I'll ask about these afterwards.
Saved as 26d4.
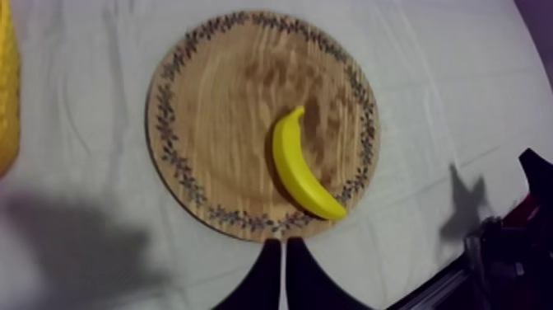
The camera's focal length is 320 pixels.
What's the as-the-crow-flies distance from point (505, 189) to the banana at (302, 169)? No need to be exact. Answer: 53 cm
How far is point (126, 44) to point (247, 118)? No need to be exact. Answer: 19 cm
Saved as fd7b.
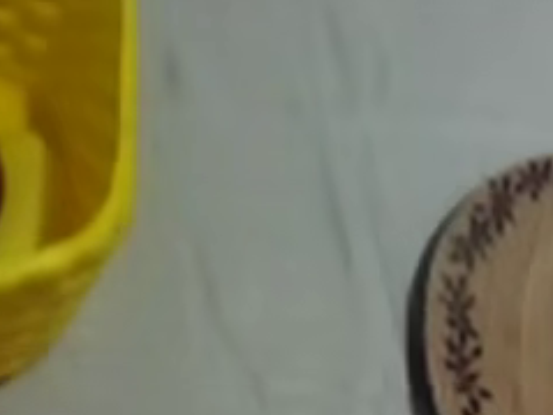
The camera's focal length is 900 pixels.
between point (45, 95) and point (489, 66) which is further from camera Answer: point (489, 66)
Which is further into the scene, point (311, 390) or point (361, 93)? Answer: point (361, 93)
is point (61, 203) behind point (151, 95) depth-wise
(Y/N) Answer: N
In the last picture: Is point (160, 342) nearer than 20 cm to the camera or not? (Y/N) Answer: N
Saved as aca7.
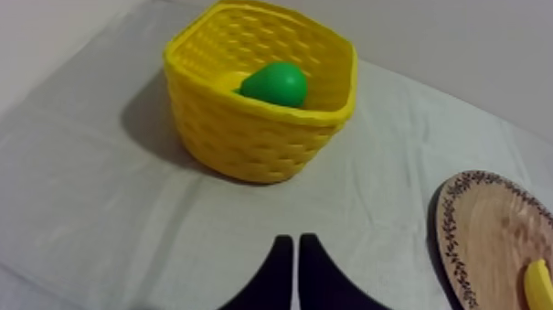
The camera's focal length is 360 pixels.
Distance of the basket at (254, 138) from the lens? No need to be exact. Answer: 32 cm
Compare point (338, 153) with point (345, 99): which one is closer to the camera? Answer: point (345, 99)
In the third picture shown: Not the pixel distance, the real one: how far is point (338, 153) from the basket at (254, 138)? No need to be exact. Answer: 16 cm
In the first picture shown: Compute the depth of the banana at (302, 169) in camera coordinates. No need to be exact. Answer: 40 cm
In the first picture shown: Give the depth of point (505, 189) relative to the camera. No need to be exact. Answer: 59 cm
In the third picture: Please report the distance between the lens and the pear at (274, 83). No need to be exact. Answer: 42 cm
